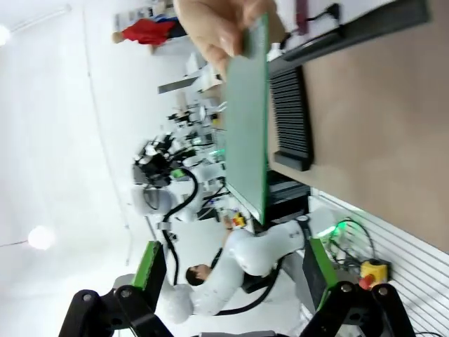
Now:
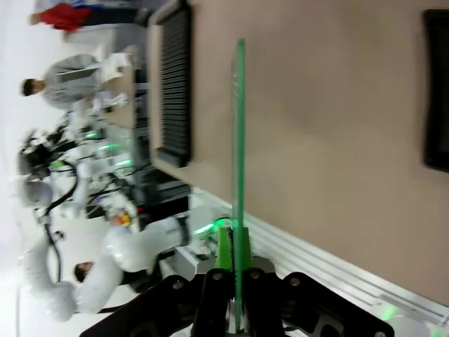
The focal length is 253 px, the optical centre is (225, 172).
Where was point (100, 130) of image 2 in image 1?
[205, 136]
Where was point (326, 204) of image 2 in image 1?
out of view
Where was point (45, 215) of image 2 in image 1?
[164, 221]
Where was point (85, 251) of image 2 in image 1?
[198, 254]
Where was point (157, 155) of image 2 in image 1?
[275, 159]
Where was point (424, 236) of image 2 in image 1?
out of view
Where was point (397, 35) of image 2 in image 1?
out of view
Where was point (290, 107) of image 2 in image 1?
[413, 105]
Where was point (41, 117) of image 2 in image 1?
[144, 129]
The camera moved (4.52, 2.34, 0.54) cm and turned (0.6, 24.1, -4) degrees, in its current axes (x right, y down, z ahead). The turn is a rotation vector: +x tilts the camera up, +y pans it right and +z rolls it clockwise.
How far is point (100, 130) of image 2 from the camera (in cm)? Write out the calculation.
Match in image 1: (205, 136)
Lens distortion: too large to triangulate
Depth ≈ 322.4 cm
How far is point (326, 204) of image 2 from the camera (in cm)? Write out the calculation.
Match in image 1: out of view, so can't triangulate
Depth ≈ 39.6 cm
